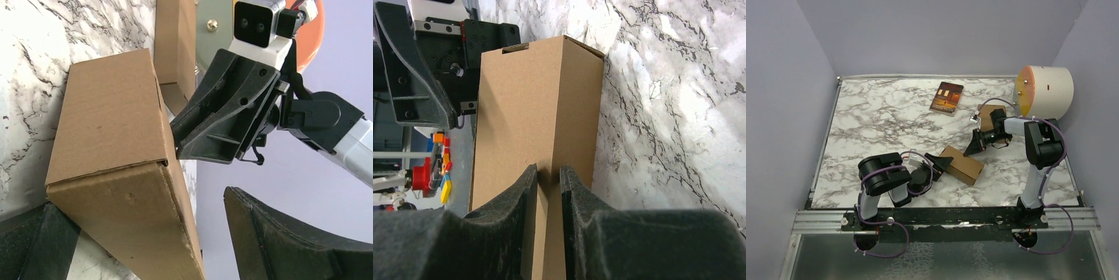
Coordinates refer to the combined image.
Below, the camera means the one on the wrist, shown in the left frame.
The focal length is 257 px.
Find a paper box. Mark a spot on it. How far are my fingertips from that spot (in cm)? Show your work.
Where the fingertips would meet: at (154, 192), depth ≈ 14.9 cm
Paper box: at (112, 131), depth ≈ 11.3 cm
Ahead = object depth − fingertip depth = 11.3 − 14.9 = -3.6 cm
Right of the fingertips ≈ -1.7 cm
Down from the fingertips ≈ -3.1 cm
Straight-line distance = √(ahead² + right² + down²) = √((-3.6)² + (-1.7)² + (-3.1)²) = 5.0 cm
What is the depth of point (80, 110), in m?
0.127
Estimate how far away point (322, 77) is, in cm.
66.3
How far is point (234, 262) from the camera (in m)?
0.683
